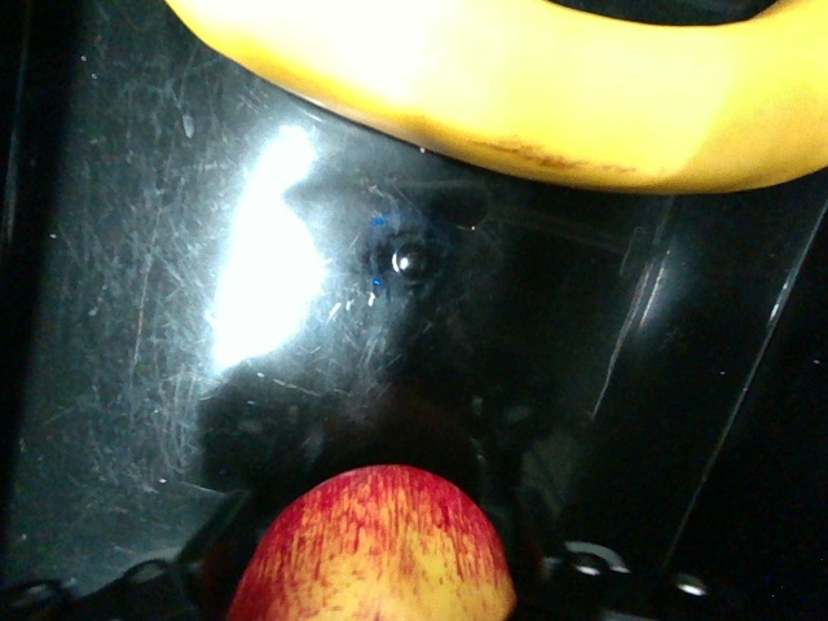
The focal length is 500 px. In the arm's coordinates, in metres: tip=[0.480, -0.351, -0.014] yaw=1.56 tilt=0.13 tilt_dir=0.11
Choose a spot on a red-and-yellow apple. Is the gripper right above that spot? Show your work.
Red-and-yellow apple: at (375, 544)
Spot straight below the gripper: (386, 505)
Error right in the picture ≈ 0.002 m
Error up in the picture ≈ 0.028 m (measured parallel to the ground, though from here the point appears below the landing spot)
Picture right, in the arm's axes = (cos(yaw), sin(yaw)) = (cos(1.56), sin(1.56)) = (0.011, 1.000)
Picture up, in the arm's axes = (-sin(yaw), cos(yaw)) = (-1.000, 0.011)
Move = error right * picture right + error up * picture up = 0.002 * (0.011, 1.000) + 0.028 * (-1.000, 0.011) = (-0.028, 0.002) m
Target = tip + move = (0.480, -0.351) + (-0.028, 0.002) = (0.452, -0.349) m
Length of the move = sqrt((-0.028)^2 + 0.002^2) = 0.028 m
Lined up (within 0.02 m)? 0.028 >= 0.02, so no
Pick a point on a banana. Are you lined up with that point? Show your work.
Banana: at (518, 91)
Spot straight below the gripper: (386, 505)
Error right in the picture ≈ 0.032 m
Error up in the picture ≈ 0.117 m
Picture right, in the arm's axes = (cos(yaw), sin(yaw)) = (cos(1.56), sin(1.56)) = (0.011, 1.000)
Picture up, in the arm's axes = (-sin(yaw), cos(yaw)) = (-1.000, 0.011)
Move = error right * picture right + error up * picture up = 0.032 * (0.011, 1.000) + 0.117 * (-1.000, 0.011) = (-0.117, 0.033) m
Target = tip + move = (0.480, -0.351) + (-0.117, 0.033) = (0.363, -0.318) m
Length of the move = sqrt((-0.117)^2 + 0.033^2) = 0.122 m
Lined up (within 0.02 m)? 0.122 >= 0.02, so no
